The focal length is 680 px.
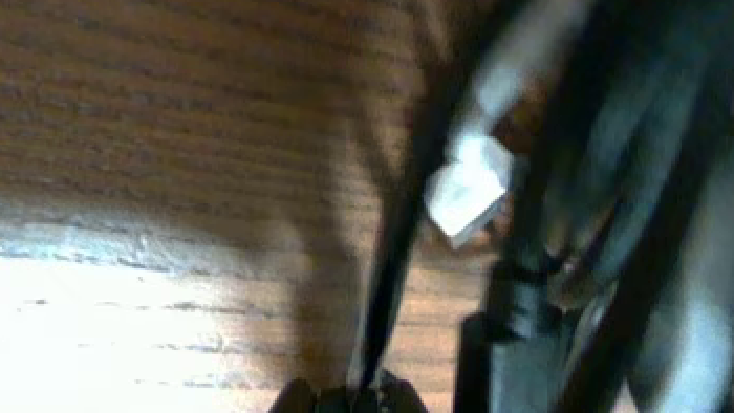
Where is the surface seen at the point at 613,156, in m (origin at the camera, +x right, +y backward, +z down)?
(0.041, -0.114, -0.008)

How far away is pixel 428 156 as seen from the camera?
0.118m

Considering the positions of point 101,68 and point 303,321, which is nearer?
point 101,68

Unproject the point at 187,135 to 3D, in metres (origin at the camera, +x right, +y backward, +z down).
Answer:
(-0.026, -0.096, -0.010)

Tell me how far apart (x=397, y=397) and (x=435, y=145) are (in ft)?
0.153

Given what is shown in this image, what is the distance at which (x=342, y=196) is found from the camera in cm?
11.3

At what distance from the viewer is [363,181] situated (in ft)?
0.374

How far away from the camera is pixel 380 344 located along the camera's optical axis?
0.433ft

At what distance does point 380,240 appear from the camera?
0.121 m

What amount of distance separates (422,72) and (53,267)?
6.3cm

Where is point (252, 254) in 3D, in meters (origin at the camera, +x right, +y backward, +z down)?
(-0.019, -0.110, 0.008)

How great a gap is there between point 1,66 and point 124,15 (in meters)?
0.016

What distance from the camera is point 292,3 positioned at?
0.095 metres

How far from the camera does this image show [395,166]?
0.379 ft

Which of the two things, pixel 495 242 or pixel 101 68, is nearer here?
pixel 101 68

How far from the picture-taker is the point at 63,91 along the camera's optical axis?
86 millimetres

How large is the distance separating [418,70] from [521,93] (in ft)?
0.071

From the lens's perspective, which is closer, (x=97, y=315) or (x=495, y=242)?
(x=97, y=315)

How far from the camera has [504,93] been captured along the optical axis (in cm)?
11.9

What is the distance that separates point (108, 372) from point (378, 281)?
0.048m
